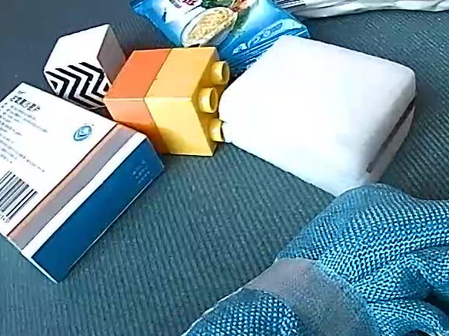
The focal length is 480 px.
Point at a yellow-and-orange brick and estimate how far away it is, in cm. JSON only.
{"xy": [168, 100], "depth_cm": 17.4}
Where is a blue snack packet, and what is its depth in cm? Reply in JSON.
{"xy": [215, 11], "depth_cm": 21.4}
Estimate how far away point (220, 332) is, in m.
0.101
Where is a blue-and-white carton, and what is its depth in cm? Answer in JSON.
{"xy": [54, 169], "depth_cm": 18.2}
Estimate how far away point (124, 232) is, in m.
0.180
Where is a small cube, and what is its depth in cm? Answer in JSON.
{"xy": [81, 64], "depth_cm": 21.2}
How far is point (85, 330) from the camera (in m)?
0.158
